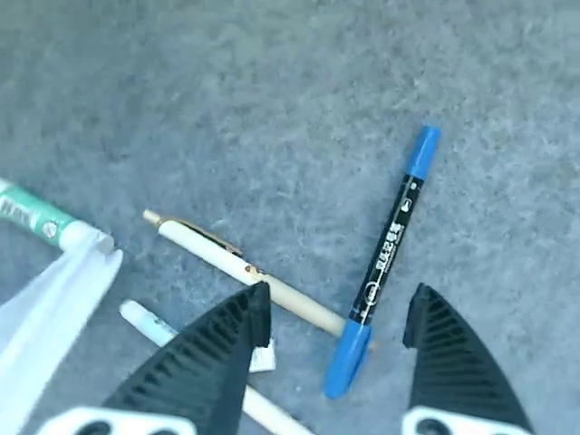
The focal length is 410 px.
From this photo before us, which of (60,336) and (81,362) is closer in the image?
(60,336)

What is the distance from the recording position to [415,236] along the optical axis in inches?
8.04

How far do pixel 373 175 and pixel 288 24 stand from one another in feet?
0.302

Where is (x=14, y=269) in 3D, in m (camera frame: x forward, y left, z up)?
(0.263, 0.184, -0.033)

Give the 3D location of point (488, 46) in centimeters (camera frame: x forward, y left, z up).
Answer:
(19.5, -8.9, 8.2)

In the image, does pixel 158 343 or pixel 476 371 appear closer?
pixel 476 371

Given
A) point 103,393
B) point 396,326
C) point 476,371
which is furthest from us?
point 103,393

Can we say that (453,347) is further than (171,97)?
No

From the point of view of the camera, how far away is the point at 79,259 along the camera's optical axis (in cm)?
22.9

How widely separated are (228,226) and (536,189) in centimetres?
15.5

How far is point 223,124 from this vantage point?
0.743 feet

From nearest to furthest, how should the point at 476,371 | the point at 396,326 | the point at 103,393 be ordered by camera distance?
the point at 476,371
the point at 396,326
the point at 103,393

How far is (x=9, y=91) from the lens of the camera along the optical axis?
260mm

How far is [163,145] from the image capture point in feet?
0.772

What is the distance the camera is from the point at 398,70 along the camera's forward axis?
0.205 metres

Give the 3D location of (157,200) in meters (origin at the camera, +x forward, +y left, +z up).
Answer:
(0.237, 0.083, 0.010)

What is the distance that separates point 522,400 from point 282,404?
0.121 m

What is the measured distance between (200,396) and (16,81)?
26.8 centimetres

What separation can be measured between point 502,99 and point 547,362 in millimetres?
126

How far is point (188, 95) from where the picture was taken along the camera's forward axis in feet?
0.758

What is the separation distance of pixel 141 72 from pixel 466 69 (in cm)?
17.7

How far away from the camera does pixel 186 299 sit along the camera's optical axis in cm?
23.5

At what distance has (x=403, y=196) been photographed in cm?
19.7
